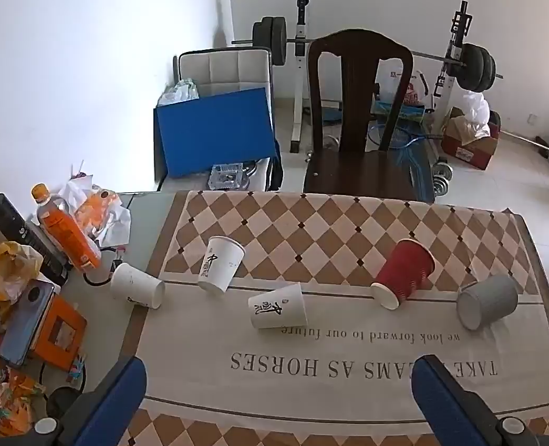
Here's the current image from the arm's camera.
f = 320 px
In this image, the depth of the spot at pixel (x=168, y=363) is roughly 48 centimeters.
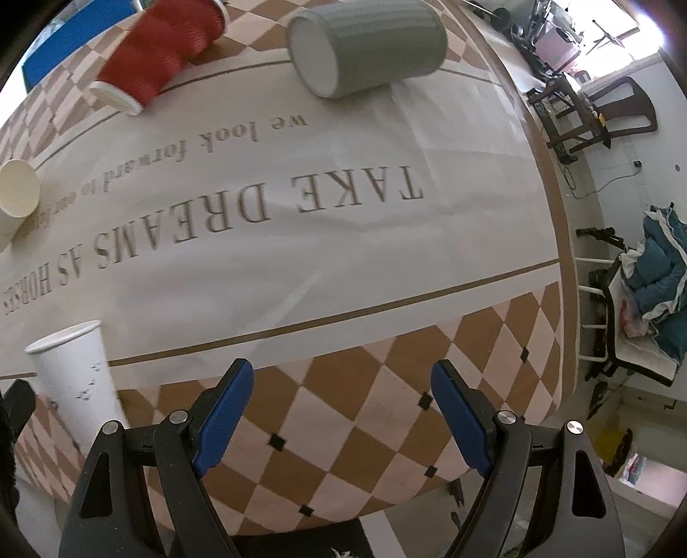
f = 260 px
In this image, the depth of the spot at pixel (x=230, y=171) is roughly 16 centimeters.
